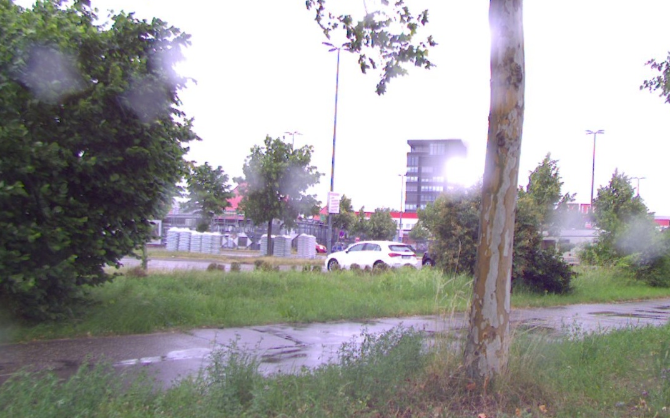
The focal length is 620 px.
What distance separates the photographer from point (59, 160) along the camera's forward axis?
826cm

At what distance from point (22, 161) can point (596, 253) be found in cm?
2135

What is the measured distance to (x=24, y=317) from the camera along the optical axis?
9.26 m

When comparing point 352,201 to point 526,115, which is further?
point 352,201

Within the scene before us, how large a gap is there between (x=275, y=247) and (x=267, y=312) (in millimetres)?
27698

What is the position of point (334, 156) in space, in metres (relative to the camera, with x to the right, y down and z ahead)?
(-0.01, -2.94, 37.15)

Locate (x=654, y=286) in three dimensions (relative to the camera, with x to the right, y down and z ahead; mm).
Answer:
(11204, 2607, 21181)

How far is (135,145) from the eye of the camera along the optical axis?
8664 mm

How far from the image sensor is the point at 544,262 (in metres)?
18.1

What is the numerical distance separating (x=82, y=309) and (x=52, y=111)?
9.83 feet

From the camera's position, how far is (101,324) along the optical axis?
9.24 metres

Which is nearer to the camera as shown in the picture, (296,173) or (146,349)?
(146,349)

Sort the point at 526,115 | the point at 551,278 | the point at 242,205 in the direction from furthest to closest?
1. the point at 242,205
2. the point at 551,278
3. the point at 526,115

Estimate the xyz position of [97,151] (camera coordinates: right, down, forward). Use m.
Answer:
(-3.32, -0.76, 8.90)

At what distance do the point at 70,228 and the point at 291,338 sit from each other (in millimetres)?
3366

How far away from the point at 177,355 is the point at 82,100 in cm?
359

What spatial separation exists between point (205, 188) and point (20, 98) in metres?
49.7

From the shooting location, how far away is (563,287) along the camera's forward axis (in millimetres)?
18383

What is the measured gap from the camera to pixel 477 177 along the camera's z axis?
1853 centimetres

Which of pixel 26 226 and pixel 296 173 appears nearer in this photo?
pixel 26 226

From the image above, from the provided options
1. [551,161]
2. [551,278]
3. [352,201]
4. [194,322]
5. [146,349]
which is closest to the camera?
[146,349]

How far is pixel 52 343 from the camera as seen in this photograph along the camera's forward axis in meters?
8.10

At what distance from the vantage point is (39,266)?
9.42 metres
